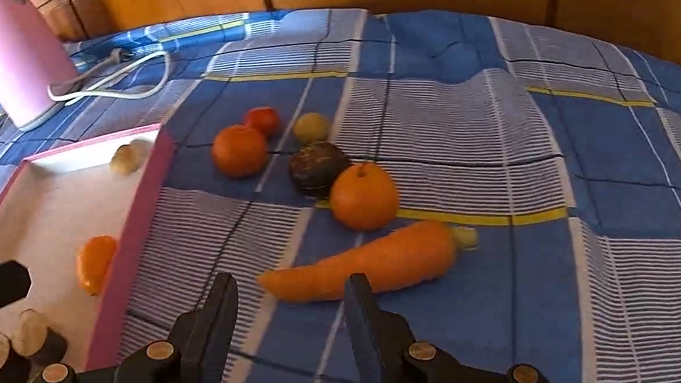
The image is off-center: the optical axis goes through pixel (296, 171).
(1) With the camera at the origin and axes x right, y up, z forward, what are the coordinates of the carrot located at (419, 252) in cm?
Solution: (6.2, -3.2, 16.4)
